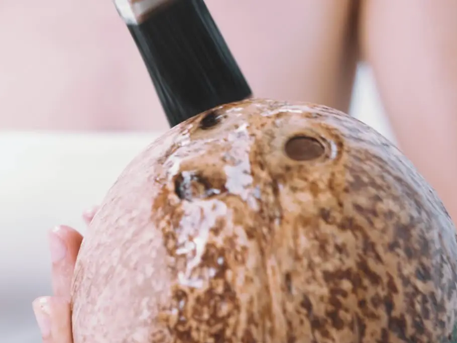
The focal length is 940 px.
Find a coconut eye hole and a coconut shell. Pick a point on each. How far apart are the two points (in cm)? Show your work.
Coconut eye hole: at (303, 148), depth ≈ 27.9 cm
Coconut shell: at (272, 248), depth ≈ 25.9 cm
Difference across the image ≈ 3.1 cm
Depth difference = 27.9 - 25.9 = 2.0 cm
Straight-line distance = √(difference across the image² + depth difference²) = √(3.1² + 2.0²) = 3.7 cm
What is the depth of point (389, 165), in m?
0.279
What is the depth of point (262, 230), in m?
0.261
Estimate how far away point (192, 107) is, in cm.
32.1
